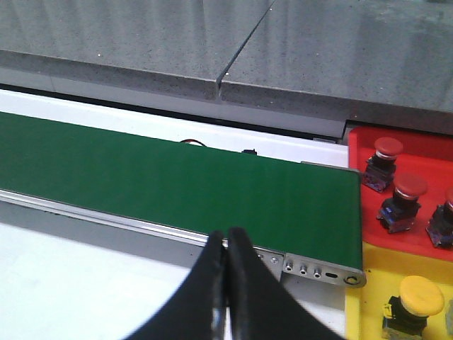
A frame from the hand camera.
Question: The yellow domed button at (422, 297), left of the hand or right of it? Tell me briefly.
Answer: Right, I think.

Question: In gripper-forward terms, how far away is the red button at (411, 184) from the tips? [millimetres] Tell me briefly.
Answer: Around 291 mm to go.

Question: How far is the yellow domed button at (422, 297) from me, looking through this camera? [millimetres] Answer in a sentence.
Answer: That's 314 mm.

Question: need to line the fingers up with the red button at (411, 184), which way, left or right? Tell me briefly.
Answer: Easy: right.

Question: Up or down, and how much, to bring the fingers in line with the yellow domed button at (422, 297) in the wrist camera picture? [millimetres] Tell me briefly.
Answer: Around 153 mm down, I think.

